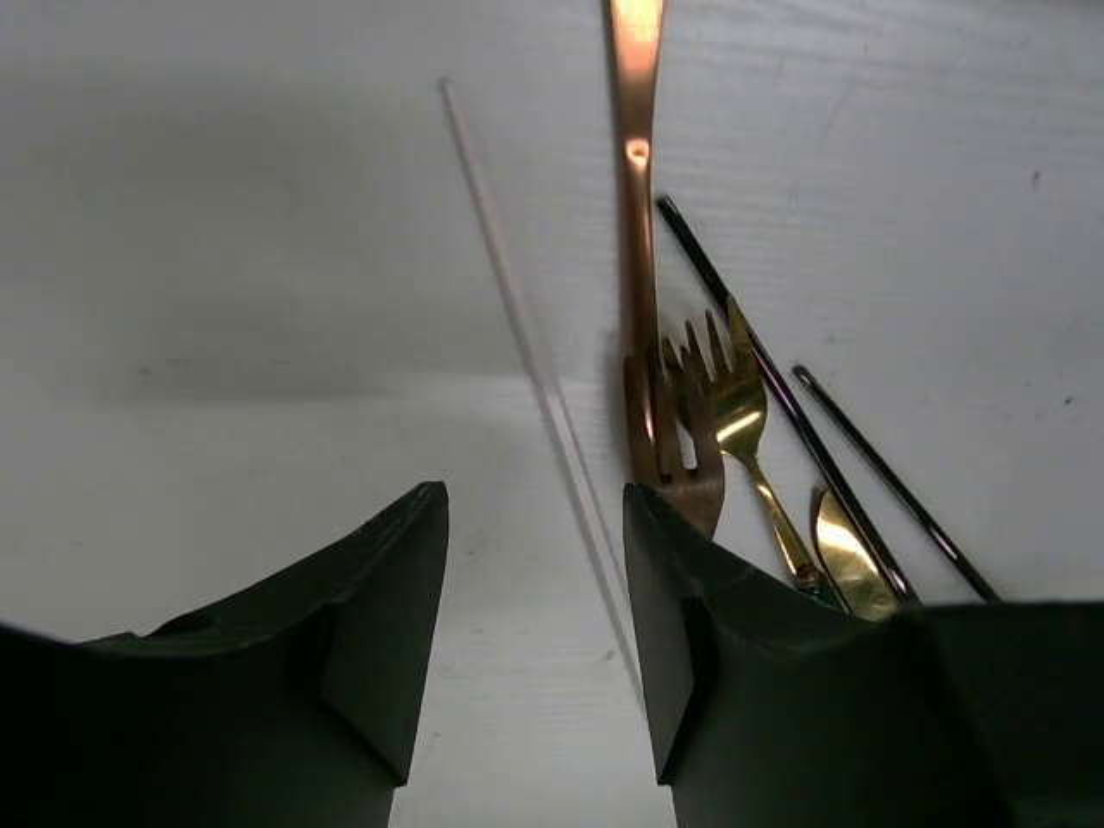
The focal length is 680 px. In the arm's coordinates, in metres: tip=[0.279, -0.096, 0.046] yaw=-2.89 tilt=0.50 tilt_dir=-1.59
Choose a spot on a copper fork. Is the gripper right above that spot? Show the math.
Copper fork: pixel (692, 490)
Spot straight below the gripper: (516, 432)
Error right in the image ~ 0.046 m
Error up in the image ~ -0.015 m
Image right, in the arm's axes = (cos(yaw), sin(yaw)) = (cos(-2.89), sin(-2.89)) = (-0.969, -0.249)
Image up, in the arm's axes = (-sin(yaw), cos(yaw)) = (0.249, -0.969)
Move = error right * image right + error up * image up = 0.046 * (-0.969, -0.249) + (-0.015) * (0.249, -0.969) = (-0.048, 0.003) m
Target = tip + move = (0.279, -0.096) + (-0.048, 0.003) = (0.231, -0.093) m
Length of the move = sqrt((-0.048)**2 + 0.003**2) = 0.048 m
Lined up (within 0.02 m)? 0.048 >= 0.02, so no
